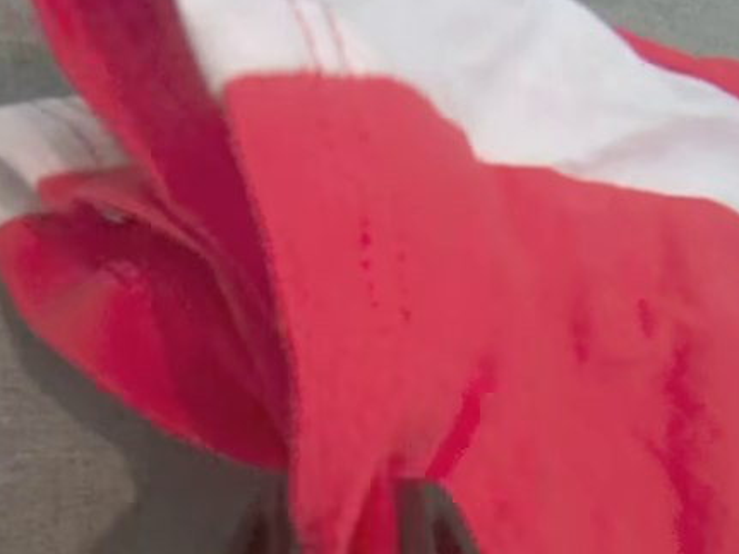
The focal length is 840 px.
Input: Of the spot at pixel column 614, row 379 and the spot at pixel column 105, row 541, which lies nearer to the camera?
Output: The spot at pixel column 105, row 541
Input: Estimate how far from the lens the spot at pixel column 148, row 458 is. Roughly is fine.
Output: 13 centimeters
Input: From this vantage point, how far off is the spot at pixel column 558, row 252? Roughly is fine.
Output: 16 centimeters
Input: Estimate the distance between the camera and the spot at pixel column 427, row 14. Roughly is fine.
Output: 15 centimeters
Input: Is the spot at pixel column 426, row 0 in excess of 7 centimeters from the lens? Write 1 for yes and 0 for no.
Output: 1
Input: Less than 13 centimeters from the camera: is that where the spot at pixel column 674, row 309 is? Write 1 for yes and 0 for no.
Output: 0
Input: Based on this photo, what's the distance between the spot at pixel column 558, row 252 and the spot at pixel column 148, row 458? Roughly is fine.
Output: 8 centimeters
